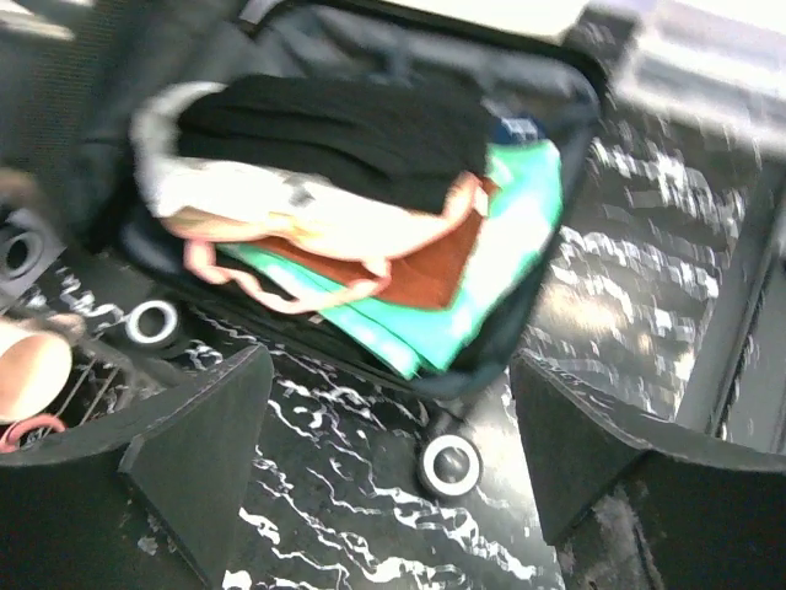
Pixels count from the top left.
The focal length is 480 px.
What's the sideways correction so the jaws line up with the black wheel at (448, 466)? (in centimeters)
right 4.8
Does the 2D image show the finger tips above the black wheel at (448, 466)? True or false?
true
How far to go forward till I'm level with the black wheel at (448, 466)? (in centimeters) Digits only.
7.6
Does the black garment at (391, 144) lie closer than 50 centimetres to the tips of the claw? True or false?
true
